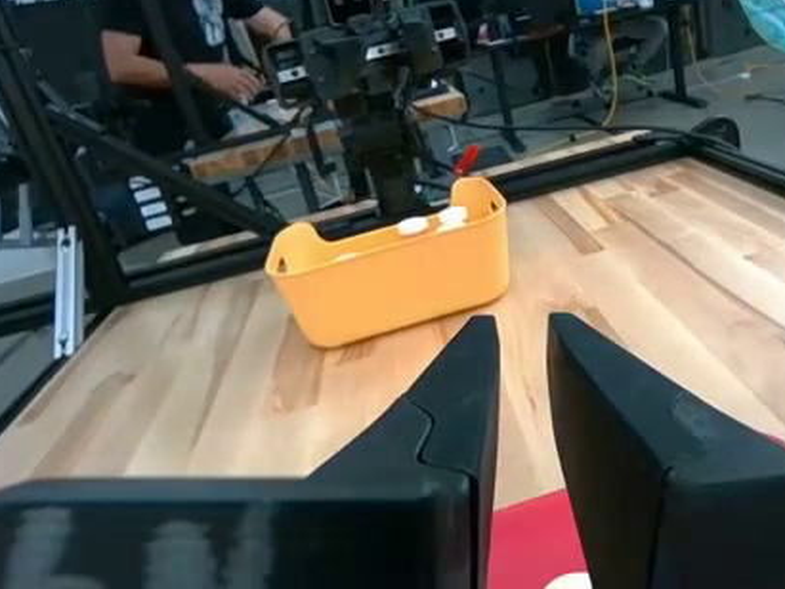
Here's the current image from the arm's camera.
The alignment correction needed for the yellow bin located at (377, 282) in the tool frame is 3.4 in left and 5.7 in down.
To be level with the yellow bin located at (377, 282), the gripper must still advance 13.7 in.
